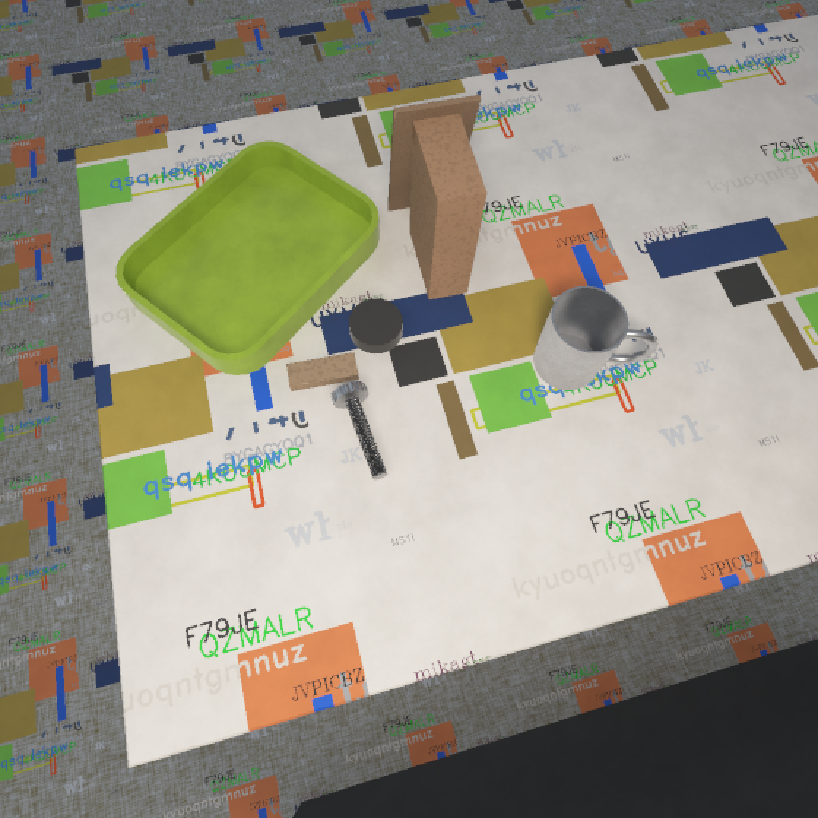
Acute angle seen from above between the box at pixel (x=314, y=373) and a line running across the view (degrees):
12 degrees
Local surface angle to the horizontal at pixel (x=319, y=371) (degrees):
0 degrees
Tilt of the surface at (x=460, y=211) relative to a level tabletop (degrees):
90 degrees
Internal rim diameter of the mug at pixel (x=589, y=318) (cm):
7.0cm
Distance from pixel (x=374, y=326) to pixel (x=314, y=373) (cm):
8.3cm
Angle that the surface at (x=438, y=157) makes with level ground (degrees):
0 degrees
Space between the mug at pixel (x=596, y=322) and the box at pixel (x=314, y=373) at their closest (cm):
19.2cm
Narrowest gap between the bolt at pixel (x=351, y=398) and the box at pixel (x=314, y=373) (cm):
1.6cm
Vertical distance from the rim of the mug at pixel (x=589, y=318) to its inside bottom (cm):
8.8cm
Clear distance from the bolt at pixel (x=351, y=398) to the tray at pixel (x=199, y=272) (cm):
8.6cm
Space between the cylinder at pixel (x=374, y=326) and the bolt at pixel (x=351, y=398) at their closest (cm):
4.6cm
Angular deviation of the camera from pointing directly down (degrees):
22 degrees
